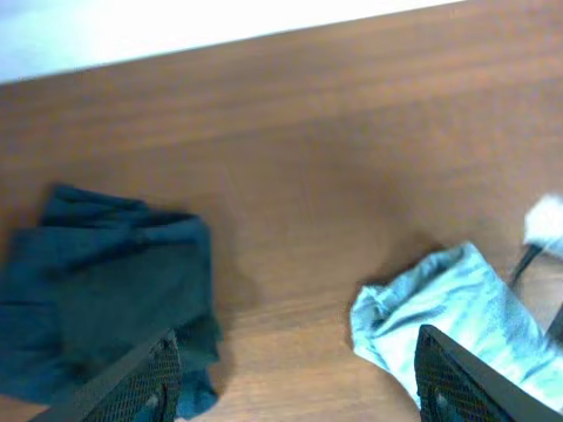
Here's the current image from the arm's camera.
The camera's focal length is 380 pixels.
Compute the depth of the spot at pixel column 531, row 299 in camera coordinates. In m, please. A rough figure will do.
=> 0.45 m
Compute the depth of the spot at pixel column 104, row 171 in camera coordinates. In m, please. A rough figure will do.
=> 0.55 m
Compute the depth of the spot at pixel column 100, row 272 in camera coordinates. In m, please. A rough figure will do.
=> 0.45 m
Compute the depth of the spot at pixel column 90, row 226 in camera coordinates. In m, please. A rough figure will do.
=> 0.50 m
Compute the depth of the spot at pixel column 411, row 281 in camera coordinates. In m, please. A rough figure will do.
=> 0.45 m
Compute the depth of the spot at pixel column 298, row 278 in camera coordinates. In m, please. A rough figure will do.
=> 0.49 m
